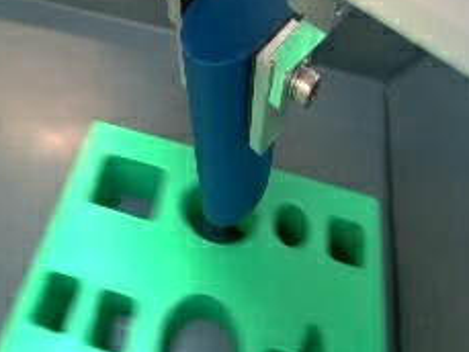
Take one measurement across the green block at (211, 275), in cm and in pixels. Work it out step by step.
Real size ≈ 24.1 cm
Edges: (29, 275), (381, 275)
Apparent size = 381 − 29 = 352 px
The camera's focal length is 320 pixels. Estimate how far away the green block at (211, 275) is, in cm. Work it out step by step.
Depth = focal length × real size / apparent size = 320 × 24.1 / 352 = 21.9 cm
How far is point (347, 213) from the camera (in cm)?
23.9
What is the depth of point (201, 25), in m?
0.121
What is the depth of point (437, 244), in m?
0.246
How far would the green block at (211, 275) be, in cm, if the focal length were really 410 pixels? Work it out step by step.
Depth = focal length × real size / apparent size = 410 × 24.1 / 352 = 28.1 cm
